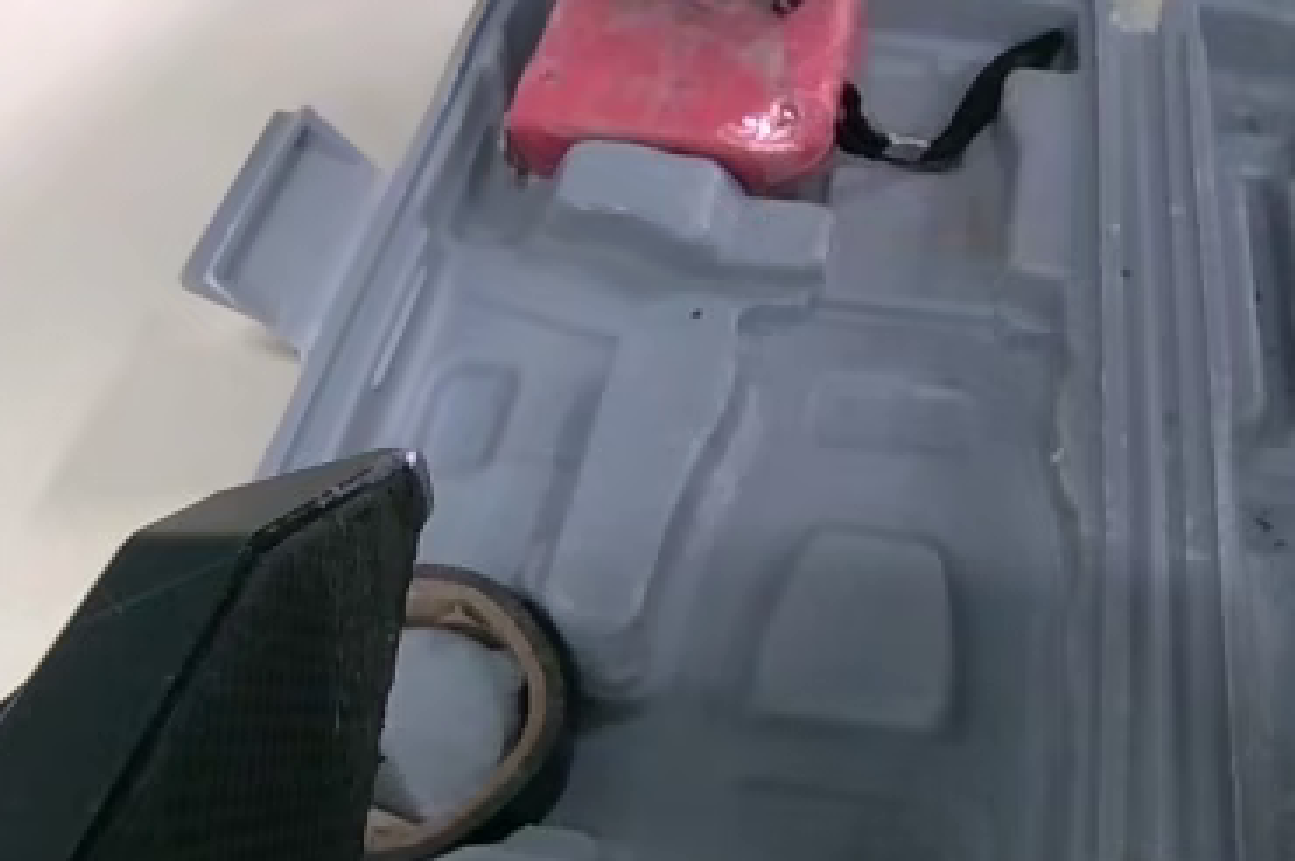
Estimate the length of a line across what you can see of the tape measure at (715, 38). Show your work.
Real span ≈ 5.6 cm
Endpoints: (547, 25), (854, 50)
Apparent span = √((854 − 547)² + (50 − 25)²) = 308 px
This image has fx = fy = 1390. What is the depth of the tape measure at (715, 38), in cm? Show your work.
Distance = focal length × real span ÷ apparent span = 1390 × 5.6 ÷ 308 = 25.3 cm
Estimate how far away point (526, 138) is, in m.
0.242
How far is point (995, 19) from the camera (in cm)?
26.5
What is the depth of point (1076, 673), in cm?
18.1
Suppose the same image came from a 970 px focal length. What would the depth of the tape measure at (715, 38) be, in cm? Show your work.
Distance = focal length × real span ÷ apparent span = 970 × 5.6 ÷ 308 = 17.6 cm
